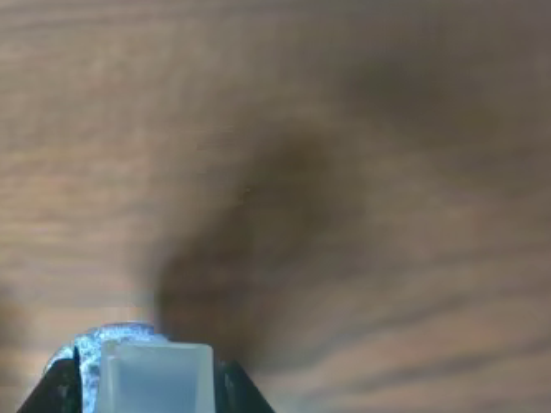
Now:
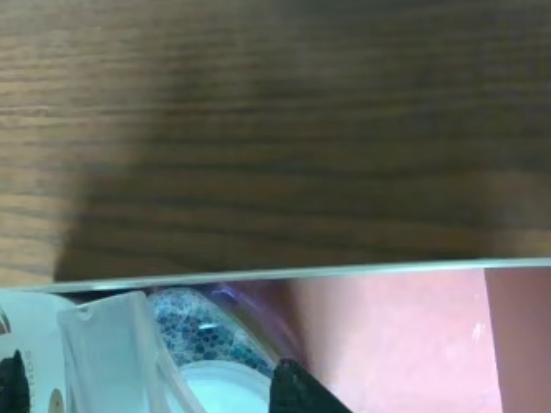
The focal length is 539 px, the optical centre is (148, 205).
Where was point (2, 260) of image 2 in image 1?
out of view
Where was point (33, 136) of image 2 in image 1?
out of view
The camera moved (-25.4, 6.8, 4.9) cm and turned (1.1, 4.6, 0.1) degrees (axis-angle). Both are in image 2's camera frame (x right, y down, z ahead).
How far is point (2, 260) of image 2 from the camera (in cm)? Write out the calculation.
Same point in image 1: out of view, so can't triangulate
Depth by eye ≈ 25.7 cm
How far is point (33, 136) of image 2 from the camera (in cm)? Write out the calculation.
Same point in image 1: out of view, so can't triangulate
Depth by eye ≈ 26.2 cm
